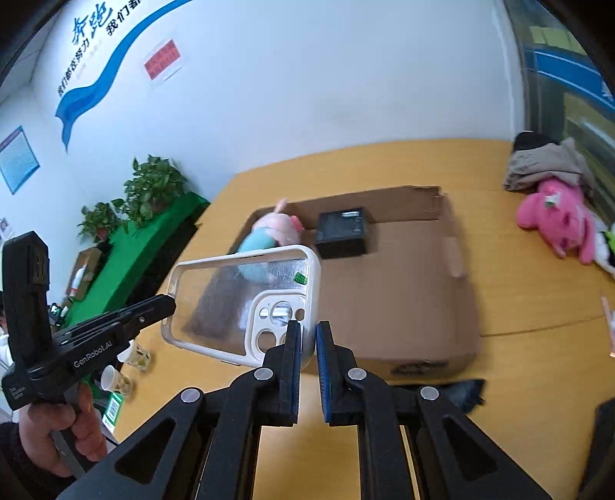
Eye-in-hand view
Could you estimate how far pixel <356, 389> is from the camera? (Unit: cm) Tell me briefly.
Approximately 7.1 centimeters.
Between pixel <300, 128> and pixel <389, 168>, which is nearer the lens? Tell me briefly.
Should be pixel <389, 168>.
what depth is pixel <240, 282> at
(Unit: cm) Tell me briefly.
Somewhere near 17.3 centimeters.
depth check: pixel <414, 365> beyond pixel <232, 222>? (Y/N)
N
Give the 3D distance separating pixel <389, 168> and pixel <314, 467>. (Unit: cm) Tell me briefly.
71.9 centimeters
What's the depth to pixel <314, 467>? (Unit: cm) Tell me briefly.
I'd say 22.2 centimeters.
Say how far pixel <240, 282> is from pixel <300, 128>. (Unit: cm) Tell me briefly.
Close to 78.1 centimeters.
